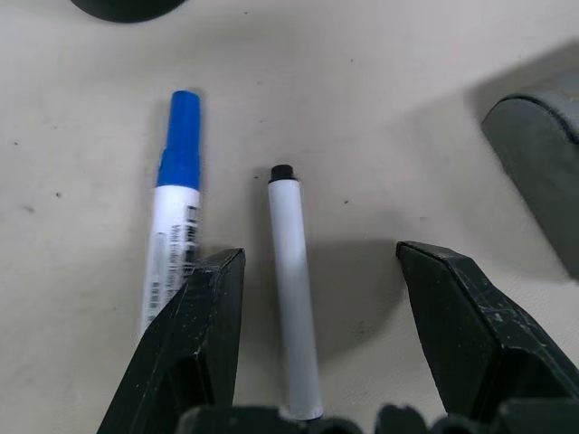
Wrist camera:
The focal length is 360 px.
Query: Camera distance of the point at (482, 99)? Report lengths in centimetres. Leave out the unit.
Result: 11.8
Query: Need the camera-distance difference: the point at (533, 131) minus the point at (517, 377). Report lengths in centimetres. Leave out the unit.
Result: 3.6
Query: Estimate how far from the lens the point at (232, 73) is. Report lengths in centimetres. Leave out the unit.
Result: 12.3
Query: From where this photo was taken, how far away is the point at (486, 251)? Report lengths in centimetres. Leave out the unit.
Result: 10.6
